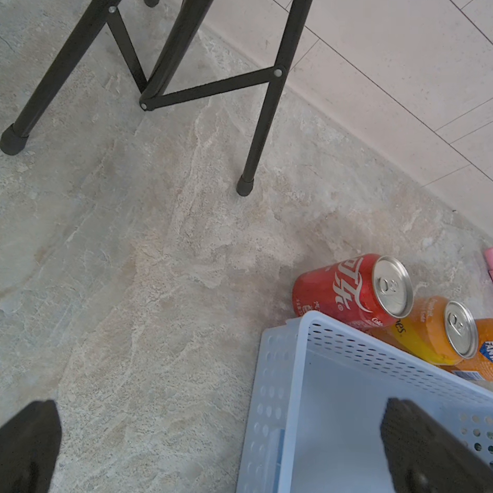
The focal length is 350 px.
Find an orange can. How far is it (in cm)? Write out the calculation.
Position in the image: (437, 331)
Edges: (416, 356), (443, 297)
Size in pixels = √((443 - 416)² + (356 - 297)²) = 65 px
Real size ≈ 6.2 cm
Depth = focal length · real size / size in pixels = 350 · 6.2 / 65 = 33.4 cm
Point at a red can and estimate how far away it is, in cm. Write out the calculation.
Position in the image: (360, 289)
Edges: (293, 304), (411, 284)
Size in pixels = √((411 - 293)² + (304 - 284)²) = 120 px
Real size ≈ 11.7 cm
Depth = focal length · real size / size in pixels = 350 · 11.7 / 120 = 34.1 cm
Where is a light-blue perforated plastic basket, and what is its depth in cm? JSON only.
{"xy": [329, 374], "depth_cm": 39.0}
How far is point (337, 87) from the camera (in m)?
0.52
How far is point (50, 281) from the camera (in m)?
0.29
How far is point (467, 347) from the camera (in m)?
0.35
